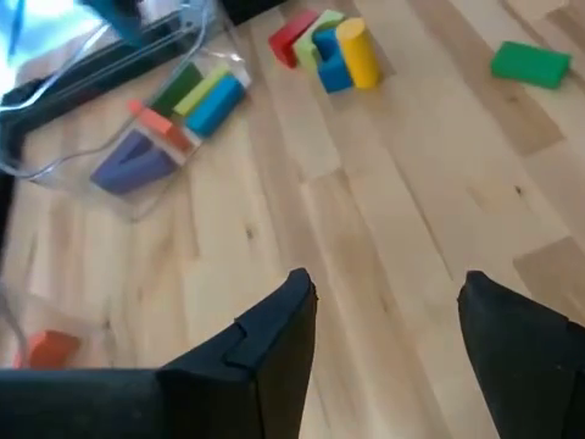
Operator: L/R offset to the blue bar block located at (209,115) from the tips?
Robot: left 16.4 centimetres
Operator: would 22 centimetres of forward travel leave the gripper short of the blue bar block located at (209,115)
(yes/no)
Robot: yes
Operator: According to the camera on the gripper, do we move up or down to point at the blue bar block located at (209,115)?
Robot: up
